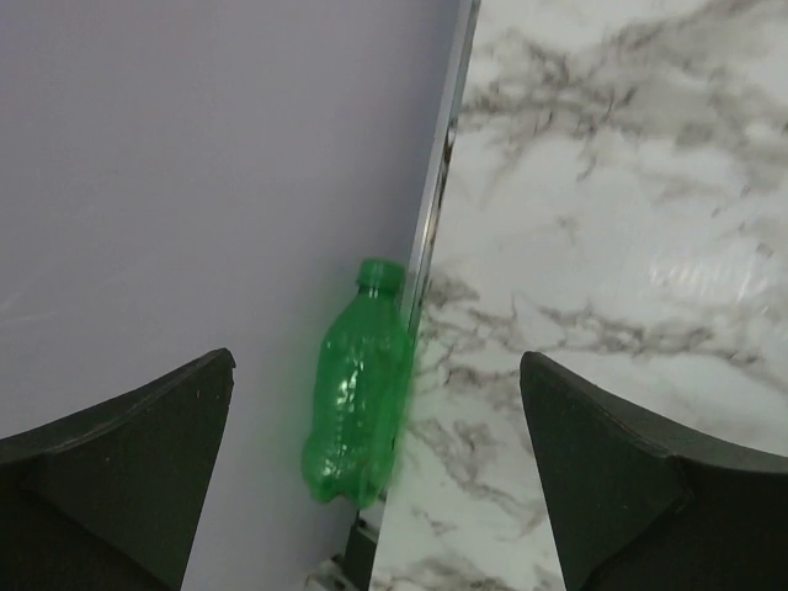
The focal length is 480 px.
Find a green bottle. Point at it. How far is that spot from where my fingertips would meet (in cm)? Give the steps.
Where the fingertips would meet: pixel (376, 362), depth ≈ 14.9 cm
Green bottle: pixel (365, 363), depth ≈ 30.1 cm
Forward = object depth - fingertip depth = 30.1 - 14.9 = 15.2 cm
Right of the fingertips ≈ -1.4 cm
Down from the fingertips ≈ 2.0 cm
Straight-line distance = sqrt(forward^2 + right^2 + down^2) = sqrt(15.2^2 + (-1.4)^2 + 2.0^2) = 15.4 cm
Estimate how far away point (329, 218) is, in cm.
31.3
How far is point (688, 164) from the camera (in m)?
0.229
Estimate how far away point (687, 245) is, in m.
0.227
